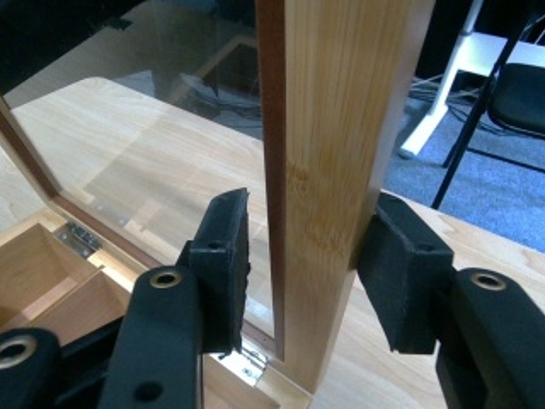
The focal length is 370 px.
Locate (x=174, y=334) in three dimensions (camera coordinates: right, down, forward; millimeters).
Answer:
(-15, 20, 56)

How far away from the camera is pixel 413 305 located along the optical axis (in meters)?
0.076

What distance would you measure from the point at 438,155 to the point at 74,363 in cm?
162.0

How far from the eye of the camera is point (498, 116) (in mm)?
943

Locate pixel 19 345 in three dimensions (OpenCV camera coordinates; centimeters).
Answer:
(-3.9, 2.2, 5.6)

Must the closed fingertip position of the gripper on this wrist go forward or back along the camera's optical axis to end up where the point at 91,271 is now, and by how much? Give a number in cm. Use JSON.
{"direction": "forward", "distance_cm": 13.7}

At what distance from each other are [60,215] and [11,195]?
0.556 ft

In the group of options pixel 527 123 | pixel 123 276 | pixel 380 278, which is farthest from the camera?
pixel 527 123

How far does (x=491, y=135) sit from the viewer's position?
162.7cm

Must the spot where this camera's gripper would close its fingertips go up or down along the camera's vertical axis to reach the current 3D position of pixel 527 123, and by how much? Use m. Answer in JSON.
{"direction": "up", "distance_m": 0.204}

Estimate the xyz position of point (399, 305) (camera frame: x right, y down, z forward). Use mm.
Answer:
(27, 21, 78)

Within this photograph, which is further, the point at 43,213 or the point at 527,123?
the point at 527,123

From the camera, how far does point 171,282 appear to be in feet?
0.227

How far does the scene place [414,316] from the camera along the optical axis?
0.077 m

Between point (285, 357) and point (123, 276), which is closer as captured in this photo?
point (285, 357)

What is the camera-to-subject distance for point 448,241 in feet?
1.188

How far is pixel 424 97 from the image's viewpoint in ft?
5.998

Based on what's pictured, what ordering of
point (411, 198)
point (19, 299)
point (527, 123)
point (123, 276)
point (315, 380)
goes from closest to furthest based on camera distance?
point (315, 380) < point (123, 276) < point (19, 299) < point (527, 123) < point (411, 198)

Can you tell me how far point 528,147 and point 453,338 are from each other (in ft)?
6.076

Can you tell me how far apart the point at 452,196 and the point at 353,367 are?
3.978 feet

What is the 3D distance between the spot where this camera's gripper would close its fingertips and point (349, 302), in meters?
0.216

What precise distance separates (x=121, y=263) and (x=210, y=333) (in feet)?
0.595

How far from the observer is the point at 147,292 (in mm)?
65

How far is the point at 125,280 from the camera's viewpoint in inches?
8.96

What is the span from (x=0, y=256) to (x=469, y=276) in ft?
0.924

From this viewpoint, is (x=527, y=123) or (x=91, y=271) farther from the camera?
(x=527, y=123)

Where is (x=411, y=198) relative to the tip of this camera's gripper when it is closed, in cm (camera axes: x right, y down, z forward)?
(48.3, -2.8, 120.0)
